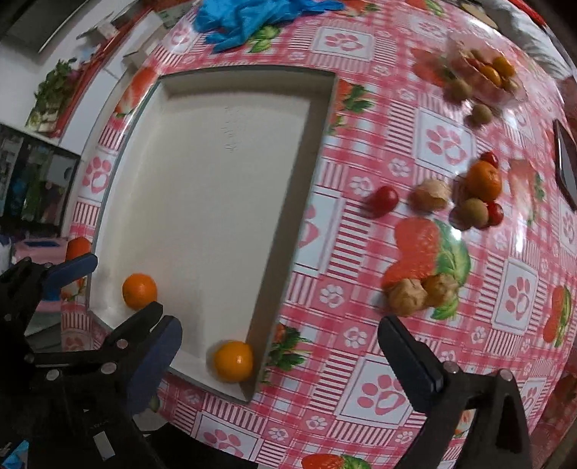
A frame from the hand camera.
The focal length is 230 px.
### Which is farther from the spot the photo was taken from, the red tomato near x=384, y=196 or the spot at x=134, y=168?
The spot at x=134, y=168

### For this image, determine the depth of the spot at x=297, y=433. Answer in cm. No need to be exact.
17 centimeters

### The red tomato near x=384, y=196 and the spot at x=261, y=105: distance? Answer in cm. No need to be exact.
15 centimeters

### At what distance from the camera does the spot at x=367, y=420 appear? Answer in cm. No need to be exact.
17 centimeters

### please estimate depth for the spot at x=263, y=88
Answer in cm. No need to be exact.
22 centimeters

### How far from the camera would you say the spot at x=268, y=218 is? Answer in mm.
201 millimeters

